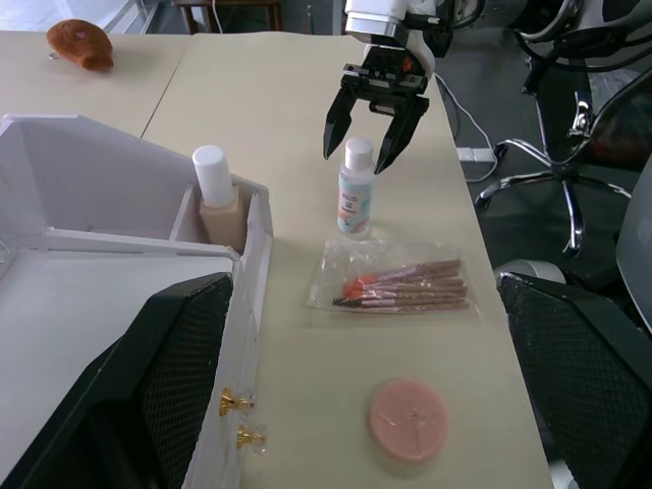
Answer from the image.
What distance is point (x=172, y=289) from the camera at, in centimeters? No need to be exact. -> 8 centimeters
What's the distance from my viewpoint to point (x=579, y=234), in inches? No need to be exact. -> 48 inches
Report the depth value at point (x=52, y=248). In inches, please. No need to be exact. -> 9 inches
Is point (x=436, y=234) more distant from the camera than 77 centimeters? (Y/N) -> N
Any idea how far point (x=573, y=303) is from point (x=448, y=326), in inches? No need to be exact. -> 11 inches
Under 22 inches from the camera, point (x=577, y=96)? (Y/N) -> N
